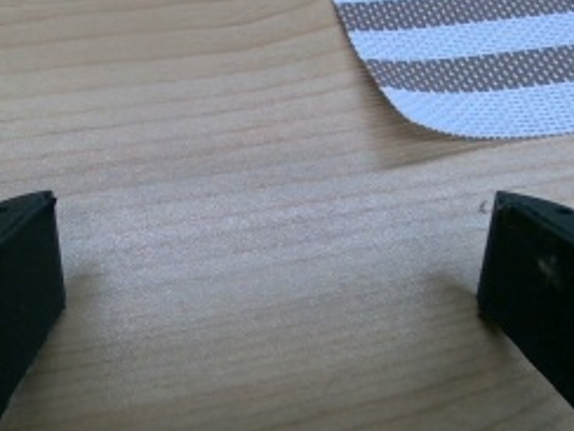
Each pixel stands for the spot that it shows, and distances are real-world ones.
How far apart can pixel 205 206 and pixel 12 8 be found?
0.263ft

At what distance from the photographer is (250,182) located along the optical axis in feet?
0.373

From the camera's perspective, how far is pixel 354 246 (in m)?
0.110

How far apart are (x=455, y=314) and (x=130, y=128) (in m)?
0.081

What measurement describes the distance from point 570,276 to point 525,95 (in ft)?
0.224

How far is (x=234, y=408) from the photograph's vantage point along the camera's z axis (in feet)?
0.308

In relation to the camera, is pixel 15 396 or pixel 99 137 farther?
pixel 99 137

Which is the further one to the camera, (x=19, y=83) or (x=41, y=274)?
(x=19, y=83)

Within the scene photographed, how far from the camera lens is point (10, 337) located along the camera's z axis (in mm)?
70

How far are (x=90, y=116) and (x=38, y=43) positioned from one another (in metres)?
0.028

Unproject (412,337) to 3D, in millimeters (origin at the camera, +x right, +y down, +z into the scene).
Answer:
(24, 23, 103)

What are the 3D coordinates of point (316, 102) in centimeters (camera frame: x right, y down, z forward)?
(0.7, -2.8, 12.5)

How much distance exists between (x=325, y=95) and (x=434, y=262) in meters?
0.047

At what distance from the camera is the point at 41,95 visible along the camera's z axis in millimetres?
117

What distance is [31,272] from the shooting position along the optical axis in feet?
0.247

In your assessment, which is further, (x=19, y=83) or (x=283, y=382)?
(x=19, y=83)

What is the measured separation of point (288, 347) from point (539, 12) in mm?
114

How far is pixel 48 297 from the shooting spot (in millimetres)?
80

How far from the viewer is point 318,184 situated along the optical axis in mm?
115

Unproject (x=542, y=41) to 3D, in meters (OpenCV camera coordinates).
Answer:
(0.066, -0.046, 0.140)

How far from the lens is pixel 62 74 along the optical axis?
0.120 meters
